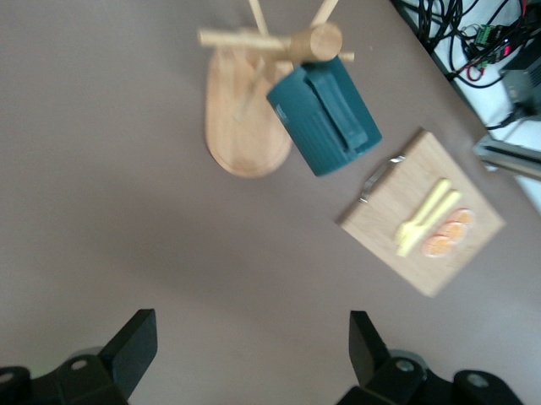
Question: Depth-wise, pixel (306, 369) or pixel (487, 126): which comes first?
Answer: pixel (487, 126)

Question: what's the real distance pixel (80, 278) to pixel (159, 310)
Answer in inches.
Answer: 5.9

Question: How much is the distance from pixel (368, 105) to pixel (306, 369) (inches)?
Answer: 24.2

